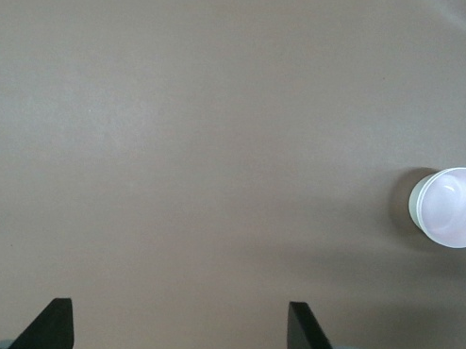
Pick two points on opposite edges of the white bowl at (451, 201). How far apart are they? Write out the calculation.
True size ≈ 11.9 cm
Edge pixels: (443, 244), (459, 167)
Apparent size = √((459 − 443)² + (244 − 167)²) = 79 px
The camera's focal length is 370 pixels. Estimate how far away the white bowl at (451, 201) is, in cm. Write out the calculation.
Depth = focal length × true size ÷ apparent size = 370 × 11.9 ÷ 79 = 55.7 cm
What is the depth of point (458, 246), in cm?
54.6
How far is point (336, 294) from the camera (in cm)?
59.2
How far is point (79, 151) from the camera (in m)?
0.584
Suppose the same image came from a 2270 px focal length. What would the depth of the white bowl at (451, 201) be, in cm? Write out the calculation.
Depth = focal length × true size ÷ apparent size = 2270 × 11.9 ÷ 79 = 341.9 cm
